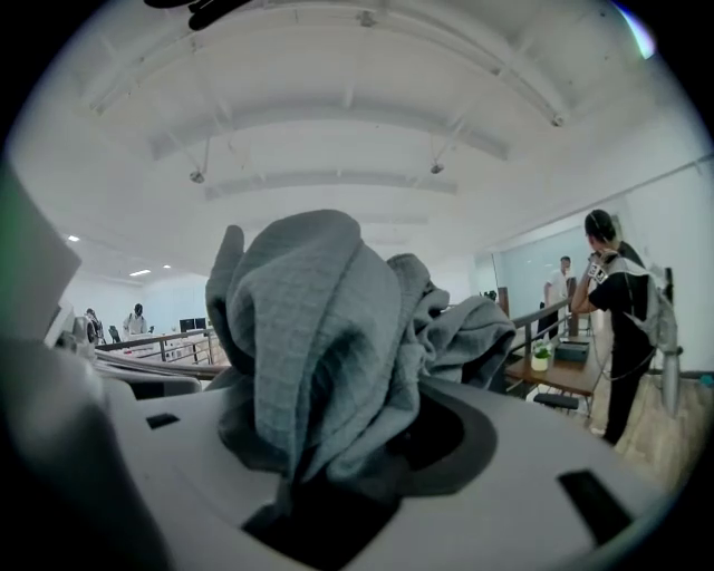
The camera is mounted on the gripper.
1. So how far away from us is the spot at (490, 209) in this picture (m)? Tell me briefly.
The camera is 2.81 m from the spot at (490, 209).
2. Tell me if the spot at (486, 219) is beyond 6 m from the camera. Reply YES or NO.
NO
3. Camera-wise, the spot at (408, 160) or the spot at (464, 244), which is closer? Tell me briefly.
Looks like the spot at (408, 160).
